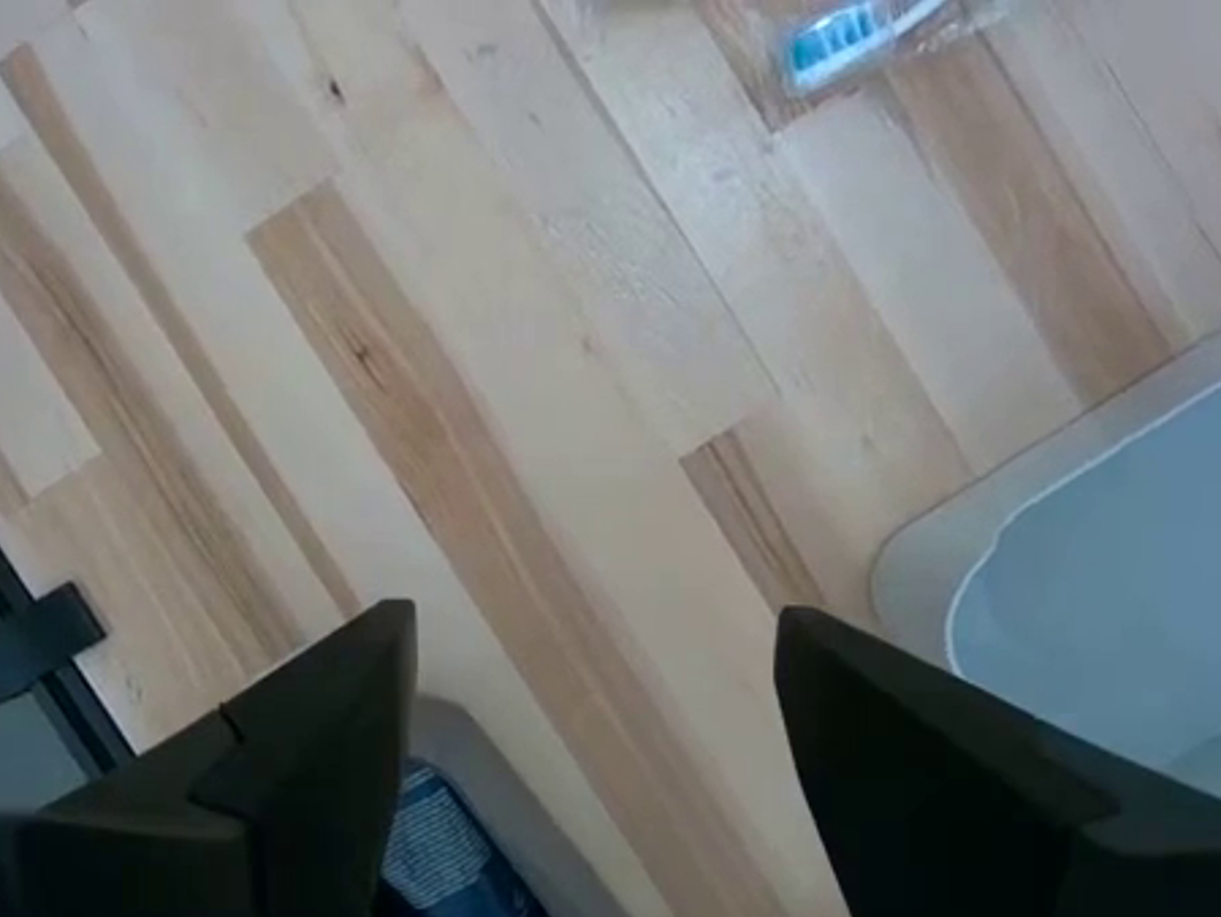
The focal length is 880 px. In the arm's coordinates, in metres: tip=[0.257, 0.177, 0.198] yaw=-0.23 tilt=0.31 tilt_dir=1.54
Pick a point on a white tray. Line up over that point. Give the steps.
White tray: at (1165, 595)
Where the gripper would land: (579, 511)
Error right in the image ≈ 0.209 m
Error up in the image ≈ -0.028 m
Image right, in the arm's axes = (cos(yaw), sin(yaw)) = (cos(-0.23), sin(-0.23)) = (0.974, -0.228)
Image up, in the arm's axes = (-sin(yaw), cos(yaw)) = (0.228, 0.974)
Move = error right × image right + error up × image up = 0.209 × (0.974, -0.228) + (-0.028) × (0.228, 0.974) = (0.197, -0.075) m
Goal = tip + move = (0.257, 0.177) + (0.197, -0.075) = (0.454, 0.102) m
Length of the move = √(0.197² + (-0.075)²) = 0.211 m
Lined up before the move (within 0.02 m)? 0.211 ≥ 0.02, so no
